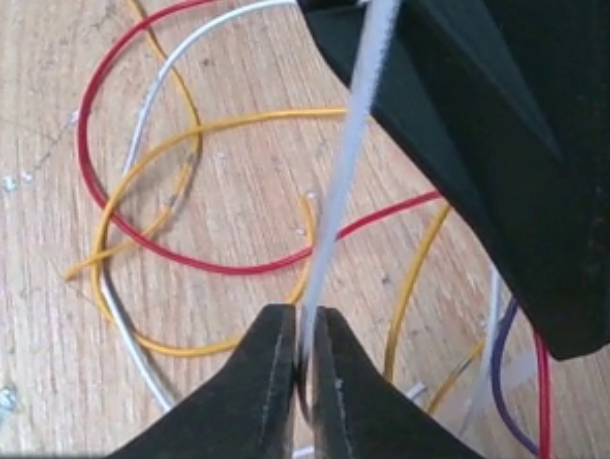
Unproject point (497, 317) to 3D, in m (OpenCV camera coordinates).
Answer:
(0.051, 0.023, 0.213)

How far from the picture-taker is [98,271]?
221 millimetres

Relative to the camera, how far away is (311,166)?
0.752ft

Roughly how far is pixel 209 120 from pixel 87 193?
0.040 meters

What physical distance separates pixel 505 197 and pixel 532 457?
0.304 feet

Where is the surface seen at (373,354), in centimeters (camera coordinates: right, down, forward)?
(1.8, 3.3, 21.2)

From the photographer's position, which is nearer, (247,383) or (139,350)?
(247,383)

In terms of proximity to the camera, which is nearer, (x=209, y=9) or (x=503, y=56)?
(x=503, y=56)

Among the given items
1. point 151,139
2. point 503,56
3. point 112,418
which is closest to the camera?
point 503,56

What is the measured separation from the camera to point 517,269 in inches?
5.60

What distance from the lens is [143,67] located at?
0.243 metres

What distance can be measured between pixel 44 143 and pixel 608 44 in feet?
0.576

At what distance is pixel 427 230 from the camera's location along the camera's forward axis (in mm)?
221

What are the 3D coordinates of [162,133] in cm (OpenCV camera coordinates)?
(-4.1, -2.8, 23.5)

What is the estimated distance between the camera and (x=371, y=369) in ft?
0.363

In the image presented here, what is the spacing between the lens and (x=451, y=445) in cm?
8.6

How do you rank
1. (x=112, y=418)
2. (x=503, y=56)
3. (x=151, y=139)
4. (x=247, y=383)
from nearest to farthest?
(x=247, y=383) → (x=503, y=56) → (x=112, y=418) → (x=151, y=139)

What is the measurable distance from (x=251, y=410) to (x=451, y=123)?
6.8 centimetres

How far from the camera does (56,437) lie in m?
0.211

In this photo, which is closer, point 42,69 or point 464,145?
point 464,145

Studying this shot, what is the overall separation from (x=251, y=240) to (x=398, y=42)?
9.5cm

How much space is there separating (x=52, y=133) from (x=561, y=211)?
0.528ft

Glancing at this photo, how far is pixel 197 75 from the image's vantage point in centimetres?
24.1
